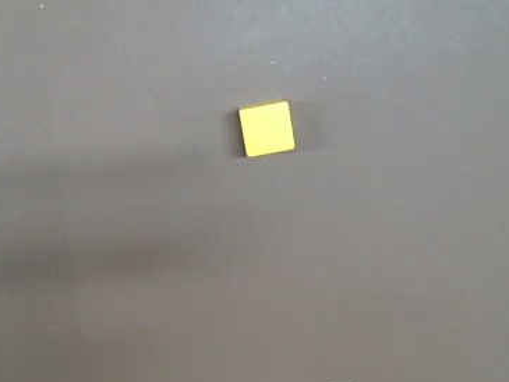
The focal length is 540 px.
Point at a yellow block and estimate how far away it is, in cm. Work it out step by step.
Location: (267, 128)
Opposite edges: (263, 104), (271, 152)
Size in the image = √((271 - 263)² + (152 - 104)²) = 49 px
Real size ≈ 5.0 cm
Depth = focal length · real size / size in the image = 540 · 5.0 / 49 = 55.1 cm
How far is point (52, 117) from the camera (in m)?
0.598
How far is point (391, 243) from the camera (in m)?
0.616
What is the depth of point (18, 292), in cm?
64.8
